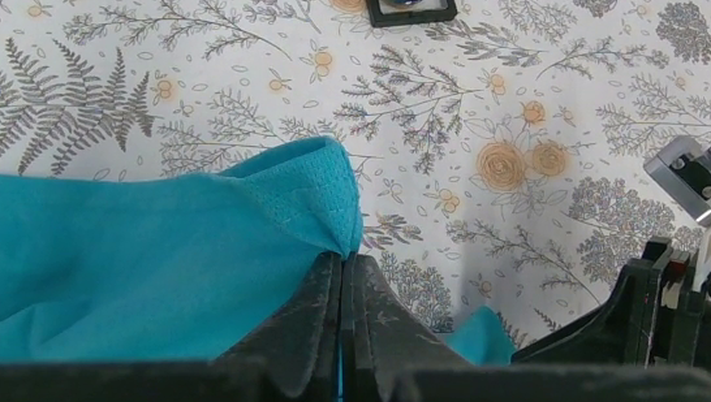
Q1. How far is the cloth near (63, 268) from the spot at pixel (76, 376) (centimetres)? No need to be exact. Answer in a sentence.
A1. As the crow flies, the cloth near (63, 268) to the spot at pixel (76, 376) is 35 centimetres.

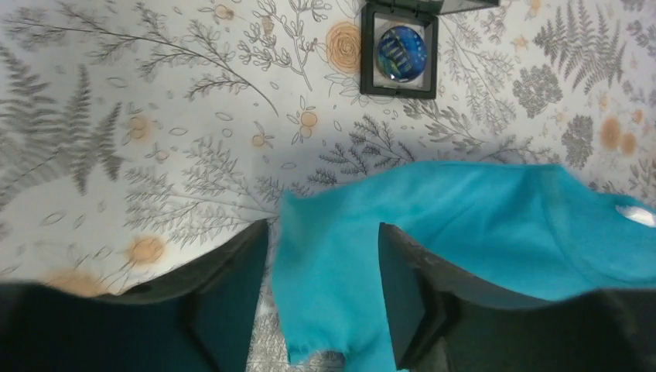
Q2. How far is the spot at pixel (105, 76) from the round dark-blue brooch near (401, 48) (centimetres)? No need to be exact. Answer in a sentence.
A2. As the crow flies, the spot at pixel (105, 76) to the round dark-blue brooch near (401, 48) is 21 centimetres.

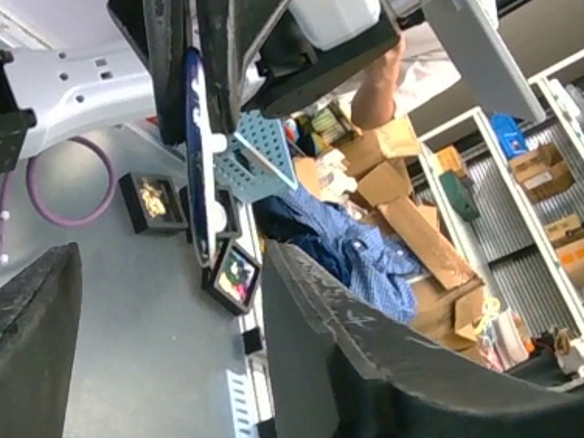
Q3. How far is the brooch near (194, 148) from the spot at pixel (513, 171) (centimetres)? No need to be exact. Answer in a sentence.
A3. As the crow flies, the brooch near (194, 148) to the spot at pixel (513, 171) is 423 centimetres.

